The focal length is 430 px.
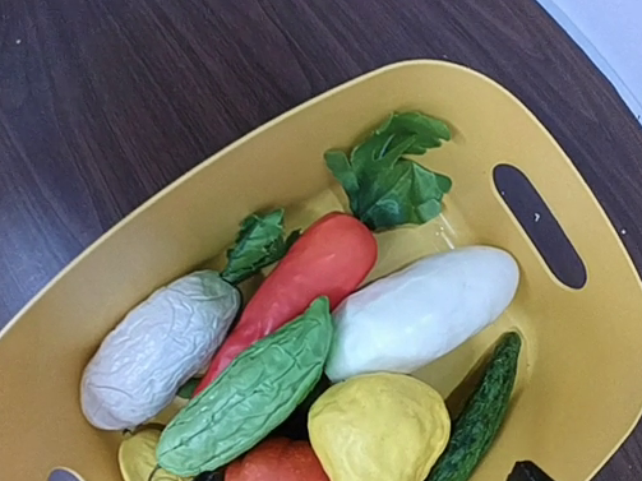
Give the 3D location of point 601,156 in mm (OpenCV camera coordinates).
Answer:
(231, -73, 303)

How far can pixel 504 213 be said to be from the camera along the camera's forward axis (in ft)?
0.763

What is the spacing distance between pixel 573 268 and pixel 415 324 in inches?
3.84

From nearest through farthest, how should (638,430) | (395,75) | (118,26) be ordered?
(395,75) → (638,430) → (118,26)

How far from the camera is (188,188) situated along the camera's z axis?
172 mm

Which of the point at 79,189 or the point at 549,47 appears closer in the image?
the point at 79,189

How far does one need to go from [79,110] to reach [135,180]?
86 mm

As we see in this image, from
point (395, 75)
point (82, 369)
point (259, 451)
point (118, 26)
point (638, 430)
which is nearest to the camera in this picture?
point (395, 75)

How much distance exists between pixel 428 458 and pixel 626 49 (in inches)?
15.12

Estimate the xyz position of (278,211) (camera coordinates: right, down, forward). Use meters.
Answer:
(-0.024, -0.017, 0.247)

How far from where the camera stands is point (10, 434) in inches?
6.52

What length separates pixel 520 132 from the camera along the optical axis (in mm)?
186

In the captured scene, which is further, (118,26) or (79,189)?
(118,26)

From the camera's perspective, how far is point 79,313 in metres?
0.192

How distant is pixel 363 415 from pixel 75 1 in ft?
1.356

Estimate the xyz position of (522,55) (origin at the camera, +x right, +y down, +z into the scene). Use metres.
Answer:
(0.167, -0.159, 0.317)

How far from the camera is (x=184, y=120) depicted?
11.74 inches

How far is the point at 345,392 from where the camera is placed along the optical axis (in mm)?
197

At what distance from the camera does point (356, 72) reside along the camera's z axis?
30.8 centimetres

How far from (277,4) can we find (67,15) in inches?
7.80

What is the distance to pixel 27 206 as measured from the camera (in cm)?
28.5

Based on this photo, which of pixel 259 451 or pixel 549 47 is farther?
pixel 549 47

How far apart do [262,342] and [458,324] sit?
103 millimetres
